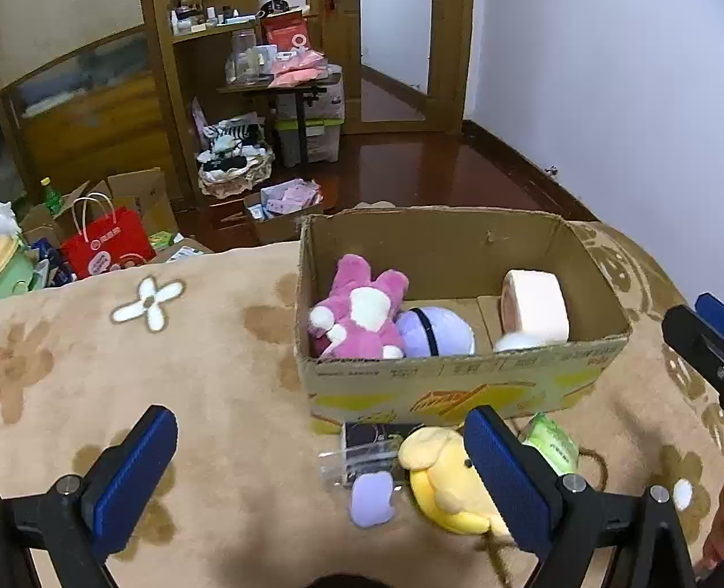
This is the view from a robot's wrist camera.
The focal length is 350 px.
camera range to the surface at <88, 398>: 261mm
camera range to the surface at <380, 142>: 1844mm
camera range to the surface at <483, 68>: 1668mm
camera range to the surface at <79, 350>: 300mm
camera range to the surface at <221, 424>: 262mm
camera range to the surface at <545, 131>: 1406mm
